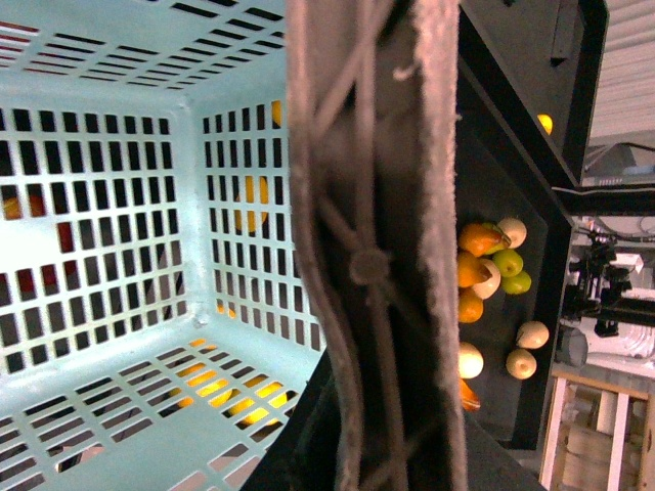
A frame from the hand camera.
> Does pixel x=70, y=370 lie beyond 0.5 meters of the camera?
nope
